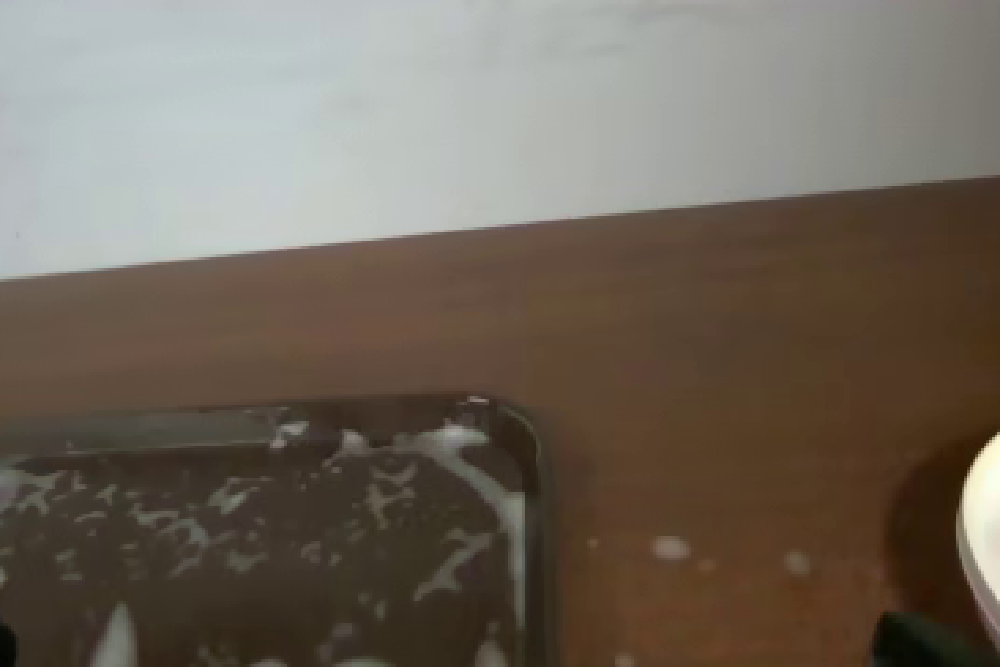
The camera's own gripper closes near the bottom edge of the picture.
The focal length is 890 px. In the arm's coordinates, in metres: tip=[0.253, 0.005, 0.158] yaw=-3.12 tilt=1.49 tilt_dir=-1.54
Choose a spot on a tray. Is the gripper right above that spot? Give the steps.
Tray: at (260, 572)
Where the gripper would land: below the image
Error right in the image ≈ -0.091 m
Error up in the image ≈ 0.191 m
Image right, in the arm's axes = (cos(yaw), sin(yaw)) = (cos(-3.12), sin(-3.12)) = (-1.000, -0.022)
Image up, in the arm's axes = (-sin(yaw), cos(yaw)) = (0.022, -1.000)
Move = error right · image right + error up · image up = -0.091 · (-1.000, -0.022) + 0.191 · (0.022, -1.000) = (0.095, -0.189) m
Target = tip + move = (0.253, 0.005) + (0.095, -0.189) = (0.348, -0.184) m
Length of the move = √(0.095² + (-0.189)²) = 0.212 m
Lined up (within 0.02 m)? 0.212 ≥ 0.02, so no
